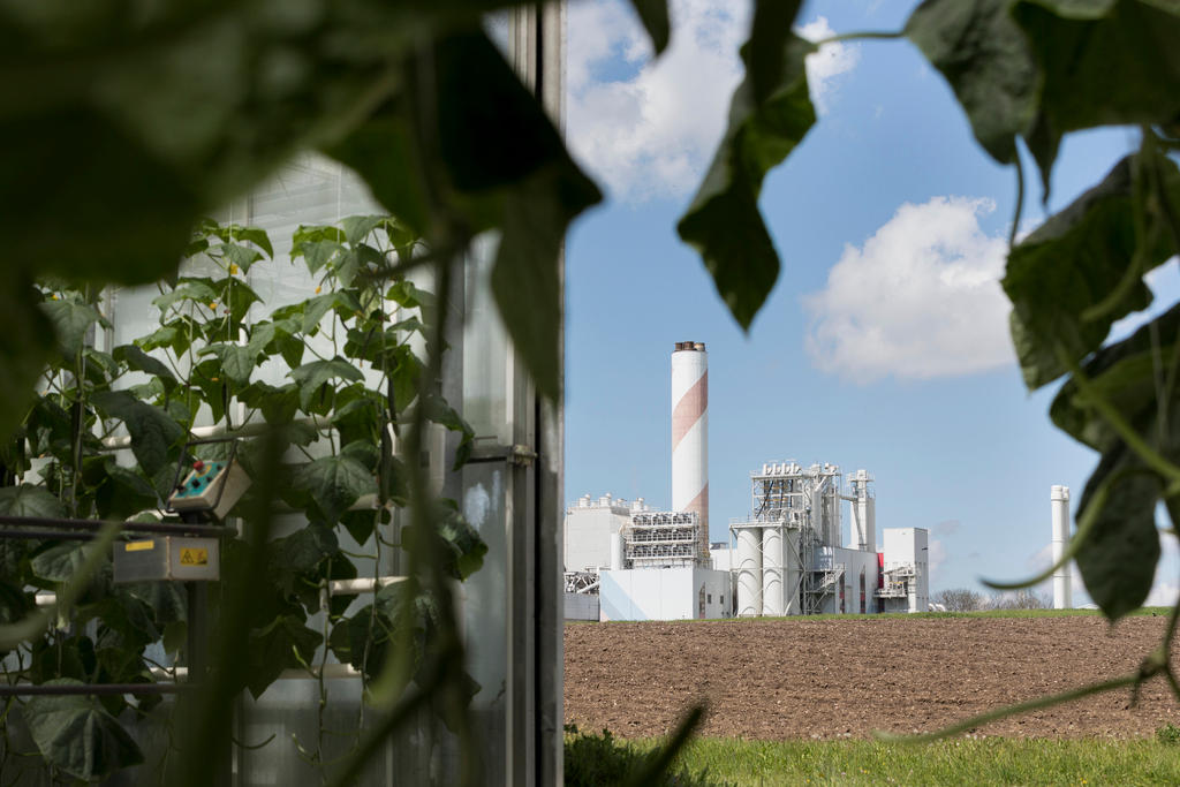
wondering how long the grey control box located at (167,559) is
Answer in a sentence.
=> At full length, the grey control box located at (167,559) measures close to 0.27 m.
